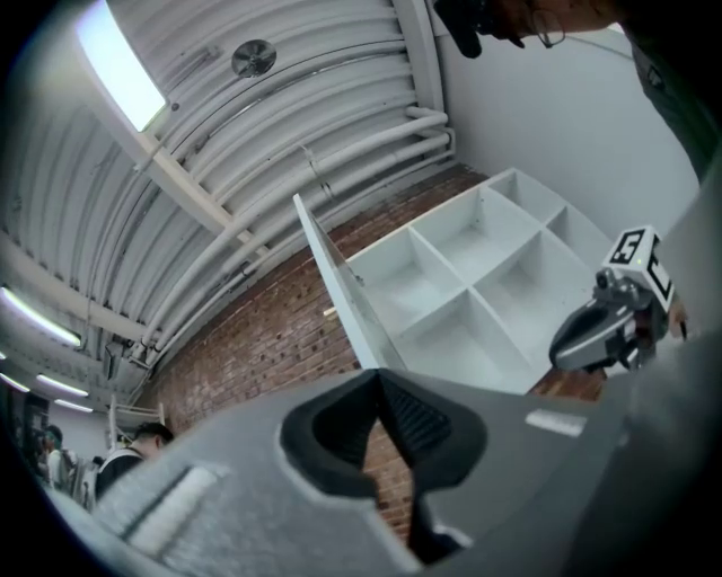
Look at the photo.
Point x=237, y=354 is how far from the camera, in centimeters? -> 100.1 centimeters.
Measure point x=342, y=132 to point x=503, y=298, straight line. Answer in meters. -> 1.498 meters.
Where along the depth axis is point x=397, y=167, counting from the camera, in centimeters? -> 109.1 centimeters.
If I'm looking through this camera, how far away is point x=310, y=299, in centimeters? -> 101.4 centimeters.
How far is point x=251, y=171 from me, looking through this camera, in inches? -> 37.6 inches.
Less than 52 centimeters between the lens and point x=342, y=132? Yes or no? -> No.
